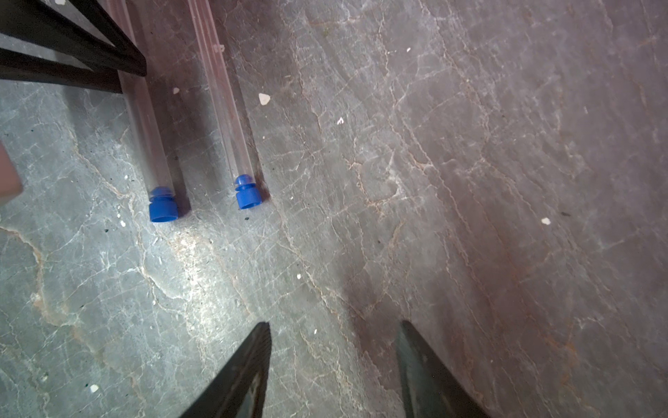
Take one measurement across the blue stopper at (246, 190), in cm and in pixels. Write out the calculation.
Real span ≈ 2.3 cm
Edges: (241, 174), (251, 207)
Apparent span = √((251 − 241)² + (207 − 174)²) = 34 px
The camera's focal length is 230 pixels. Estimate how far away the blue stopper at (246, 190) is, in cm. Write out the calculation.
Depth = focal length × real span / apparent span = 230 × 2.3 / 34 = 15.6 cm
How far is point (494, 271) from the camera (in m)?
0.18
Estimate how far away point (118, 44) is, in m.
0.15
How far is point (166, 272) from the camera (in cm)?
16.3
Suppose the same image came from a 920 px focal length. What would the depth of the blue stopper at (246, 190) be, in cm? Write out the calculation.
Depth = focal length × real span / apparent span = 920 × 2.3 / 34 = 62.2 cm
